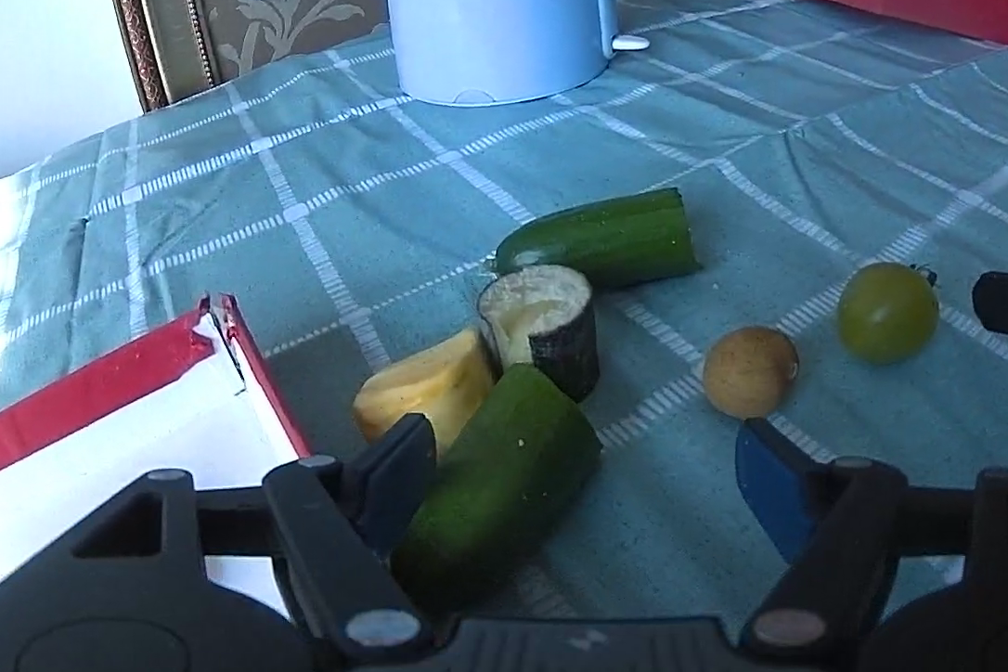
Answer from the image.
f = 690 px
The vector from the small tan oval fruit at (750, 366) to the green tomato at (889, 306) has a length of 5.4 centimeters.
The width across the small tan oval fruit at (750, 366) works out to 2.6 centimeters.
